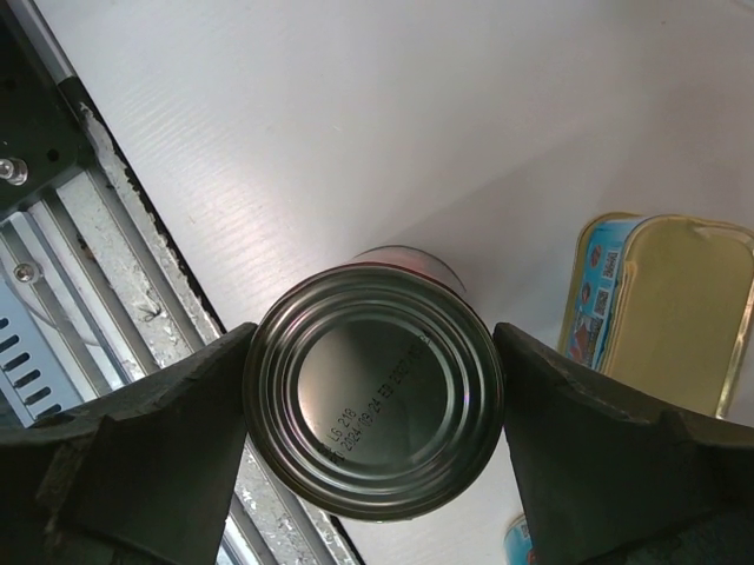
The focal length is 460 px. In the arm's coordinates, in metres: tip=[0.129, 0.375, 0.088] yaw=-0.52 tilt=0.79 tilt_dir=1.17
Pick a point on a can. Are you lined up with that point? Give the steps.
Can: pixel (372, 379)
Where the gripper would land if lowered vertically: (374, 334)
Gap right in the image ≈ 0.003 m
Gap up in the image ≈ -0.007 m
Image right, in the arm's axes = (cos(yaw), sin(yaw)) = (cos(-0.52), sin(-0.52)) = (0.868, -0.497)
Image up, in the arm's axes = (-sin(yaw), cos(yaw)) = (0.497, 0.868)
Move = gap right * image right + gap up * image up = 0.003 * (0.868, -0.497) + (-0.007) * (0.497, 0.868) = (-0.001, -0.008) m
Target = tip + move = (0.129, 0.375) + (-0.001, -0.008) = (0.128, 0.367) m
Length of the move = sqrt((-0.001)^2 + (-0.008)^2) = 0.008 m
Lined up (within 0.02 m)? 0.008 < 0.02, so yes
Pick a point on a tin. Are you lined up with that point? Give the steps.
Tin: pixel (516, 542)
Where the gripper would land if lowered vertically: (374, 334)
Gap right in the image ≈ 0.061 m
Gap up in the image ≈ -0.118 m
Image right, in the arm's axes = (cos(yaw), sin(yaw)) = (cos(-0.52), sin(-0.52)) = (0.868, -0.497)
Image up, in the arm's axes = (-sin(yaw), cos(yaw)) = (0.497, 0.868)
Move = gap right * image right + gap up * image up = 0.061 * (0.868, -0.497) + (-0.118) * (0.497, 0.868) = (-0.006, -0.133) m
Target = tip + move = (0.129, 0.375) + (-0.006, -0.133) = (0.123, 0.242) m
Length of the move = sqrt((-0.006)^2 + (-0.133)^2) = 0.133 m
Lined up (within 0.02 m)? 0.133 >= 0.02, so no
